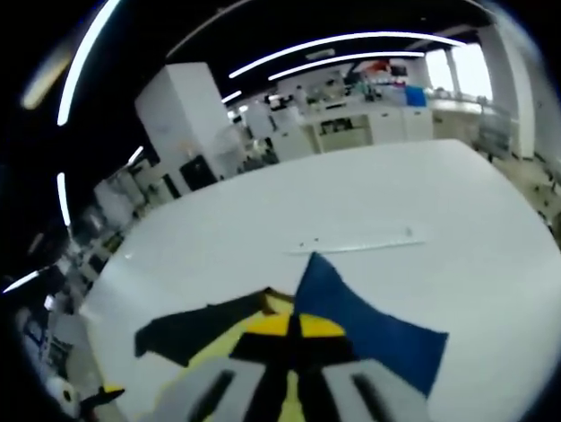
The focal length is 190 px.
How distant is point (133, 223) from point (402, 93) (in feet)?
21.835

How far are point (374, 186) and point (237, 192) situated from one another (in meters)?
0.585

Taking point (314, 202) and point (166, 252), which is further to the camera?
point (166, 252)

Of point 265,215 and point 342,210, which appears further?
point 265,215

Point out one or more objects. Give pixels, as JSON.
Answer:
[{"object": "blue sleeve", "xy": [358, 331]}]

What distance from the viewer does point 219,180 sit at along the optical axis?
2545 mm

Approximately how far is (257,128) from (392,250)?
220.2cm

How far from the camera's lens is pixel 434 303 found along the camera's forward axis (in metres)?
0.189

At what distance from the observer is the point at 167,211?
1189 mm

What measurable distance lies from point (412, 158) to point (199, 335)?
842mm

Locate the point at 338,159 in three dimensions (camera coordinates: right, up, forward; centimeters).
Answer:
(24.3, 22.3, 75.8)

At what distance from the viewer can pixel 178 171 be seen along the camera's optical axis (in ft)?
8.312

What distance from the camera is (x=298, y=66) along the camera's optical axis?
15.490 feet

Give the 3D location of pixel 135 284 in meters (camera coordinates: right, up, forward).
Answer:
(-0.596, -0.278, 0.557)

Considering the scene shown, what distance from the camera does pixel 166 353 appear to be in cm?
27.0

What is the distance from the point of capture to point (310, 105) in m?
4.208

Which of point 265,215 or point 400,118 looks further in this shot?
point 400,118

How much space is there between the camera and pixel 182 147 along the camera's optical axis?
2313 mm
